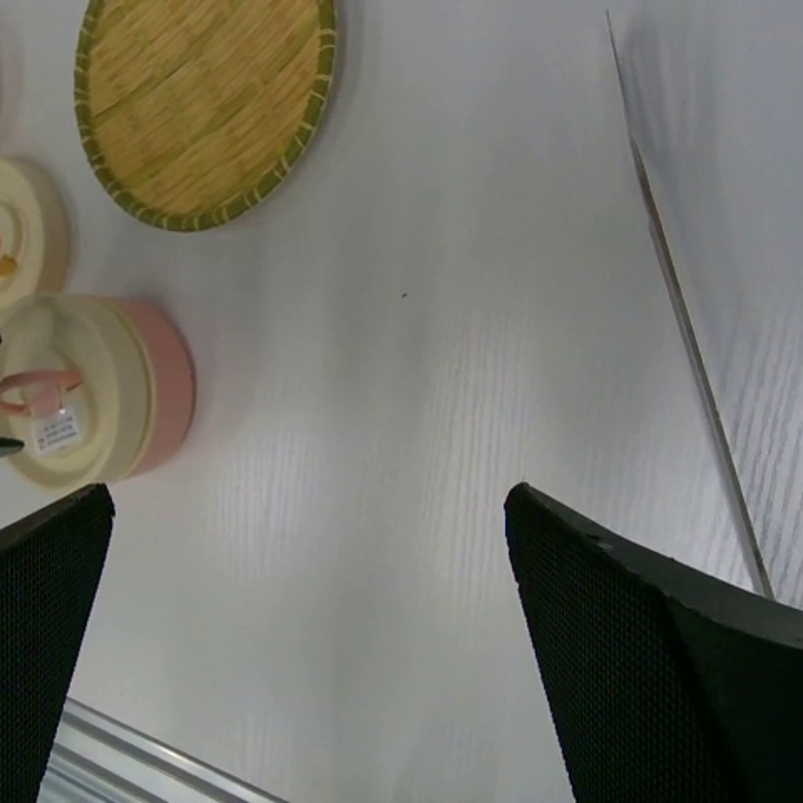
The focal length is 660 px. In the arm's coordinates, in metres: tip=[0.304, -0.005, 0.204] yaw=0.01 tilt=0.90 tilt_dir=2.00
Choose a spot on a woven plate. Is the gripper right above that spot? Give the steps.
Woven plate: at (199, 92)
Going straight down, the gripper lands at: (491, 422)
Error right in the picture ≈ -0.167 m
Error up in the picture ≈ 0.183 m
Picture right, in the arm's axes = (cos(yaw), sin(yaw)) = (cos(0.01), sin(0.01)) = (1.000, 0.010)
Picture up, in the arm's axes = (-sin(yaw), cos(yaw)) = (-0.010, 1.000)
Move = error right · picture right + error up · picture up = -0.167 · (1.000, 0.010) + 0.183 · (-0.010, 1.000) = (-0.169, 0.181) m
Goal = tip + move = (0.304, -0.005) + (-0.169, 0.181) = (0.135, 0.176) m
Length of the move = √((-0.169)² + 0.181²) = 0.248 m
Lined up (within 0.02 m)? 0.248 ≥ 0.02, so no
